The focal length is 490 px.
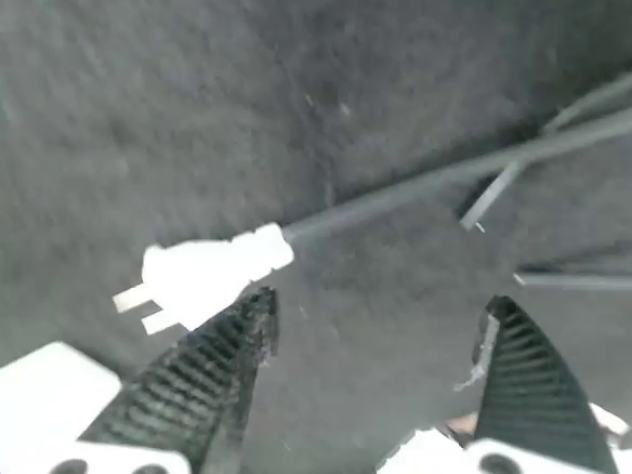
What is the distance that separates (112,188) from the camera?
0.410 ft

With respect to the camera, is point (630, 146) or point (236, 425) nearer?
point (236, 425)

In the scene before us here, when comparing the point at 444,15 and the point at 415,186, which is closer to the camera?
the point at 444,15

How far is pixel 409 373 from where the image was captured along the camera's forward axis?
0.21m

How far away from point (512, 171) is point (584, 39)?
0.04 meters

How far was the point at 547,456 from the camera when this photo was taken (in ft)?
0.26

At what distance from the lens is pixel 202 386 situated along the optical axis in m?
0.09

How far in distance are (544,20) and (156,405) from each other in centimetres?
11.1

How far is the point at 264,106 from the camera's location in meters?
0.11

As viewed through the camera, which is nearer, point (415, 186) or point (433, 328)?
point (415, 186)

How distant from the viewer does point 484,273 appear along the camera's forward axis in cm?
16.5

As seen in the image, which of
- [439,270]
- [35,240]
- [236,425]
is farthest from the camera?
[439,270]

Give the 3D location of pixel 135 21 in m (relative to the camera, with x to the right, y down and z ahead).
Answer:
(-0.036, -0.043, 0.098)

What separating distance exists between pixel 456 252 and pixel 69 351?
0.13 metres

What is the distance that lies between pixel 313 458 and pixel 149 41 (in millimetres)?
223

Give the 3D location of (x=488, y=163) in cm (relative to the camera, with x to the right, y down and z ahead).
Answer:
(4.6, -2.0, 13.3)

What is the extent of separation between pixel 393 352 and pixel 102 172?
4.96 inches

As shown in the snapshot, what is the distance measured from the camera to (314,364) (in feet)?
0.63

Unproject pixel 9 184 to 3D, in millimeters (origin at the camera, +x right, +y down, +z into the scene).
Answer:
(-75, -13, 121)

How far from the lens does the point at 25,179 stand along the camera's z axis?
12.0 cm

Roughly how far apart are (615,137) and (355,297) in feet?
0.29

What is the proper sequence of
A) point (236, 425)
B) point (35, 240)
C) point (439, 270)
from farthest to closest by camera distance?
point (439, 270) → point (35, 240) → point (236, 425)

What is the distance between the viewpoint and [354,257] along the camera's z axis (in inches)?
6.00
